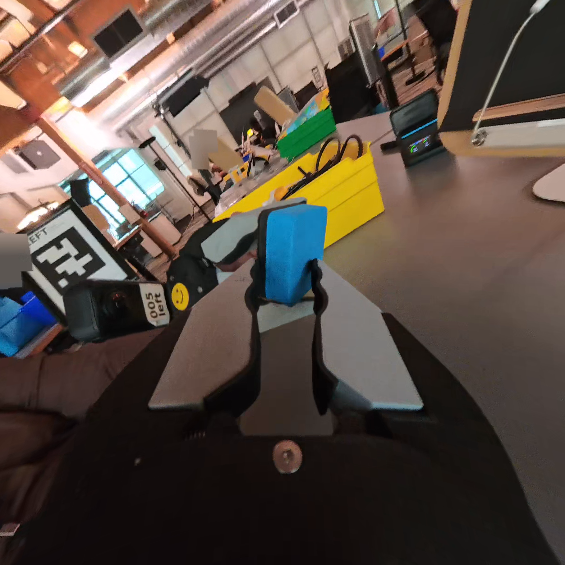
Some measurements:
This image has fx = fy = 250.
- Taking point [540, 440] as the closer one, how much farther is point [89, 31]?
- Point [89, 31] is more remote from the camera than point [540, 440] by 141.8 inches.
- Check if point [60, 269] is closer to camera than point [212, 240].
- no
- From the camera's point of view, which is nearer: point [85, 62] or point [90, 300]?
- In this photo, of point [85, 62] and point [90, 300], the one closer to the camera is point [90, 300].
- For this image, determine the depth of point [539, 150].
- The image puts point [539, 150] at a depth of 6.7 inches.
